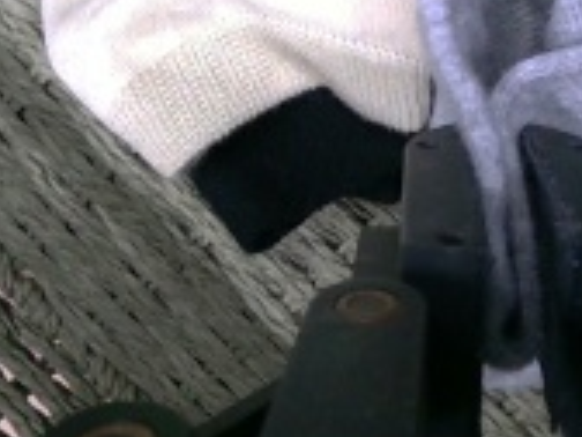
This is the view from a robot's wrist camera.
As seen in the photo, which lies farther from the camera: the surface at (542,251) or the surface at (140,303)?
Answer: surface at (140,303)
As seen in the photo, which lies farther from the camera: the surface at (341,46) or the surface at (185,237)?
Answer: surface at (185,237)
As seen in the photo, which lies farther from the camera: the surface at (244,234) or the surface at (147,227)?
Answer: surface at (147,227)
